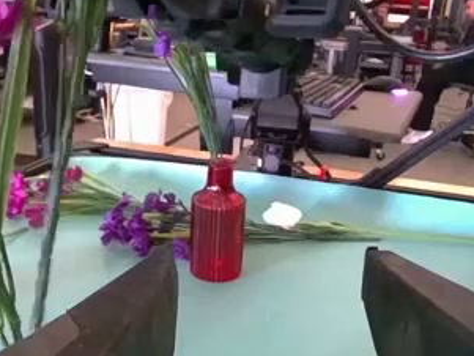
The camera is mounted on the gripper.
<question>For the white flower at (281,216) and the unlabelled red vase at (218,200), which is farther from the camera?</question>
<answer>The white flower is further away.</answer>
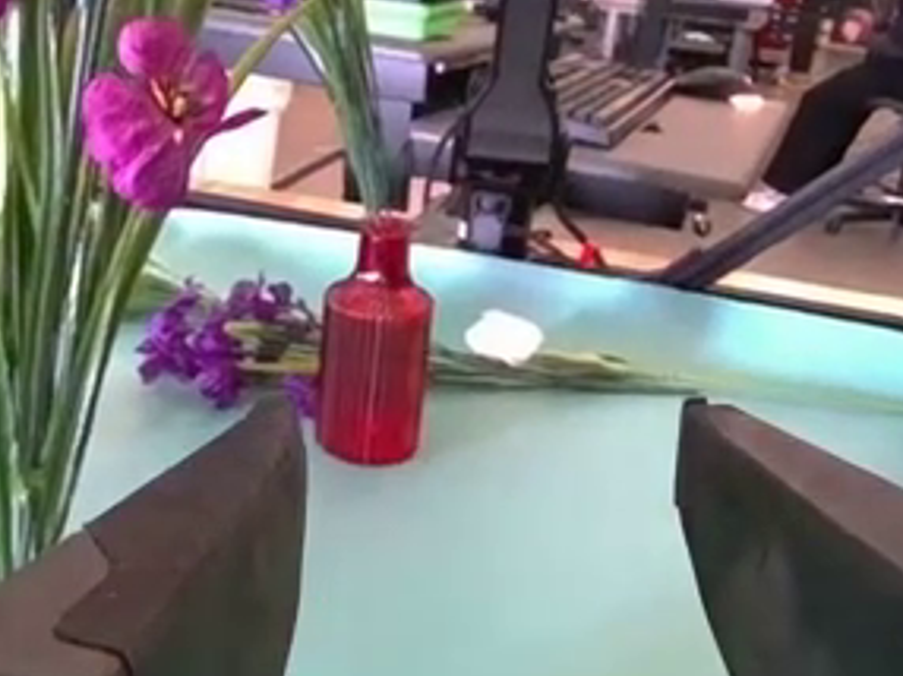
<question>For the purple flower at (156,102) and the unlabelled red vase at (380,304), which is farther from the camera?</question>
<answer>The unlabelled red vase is further away.</answer>
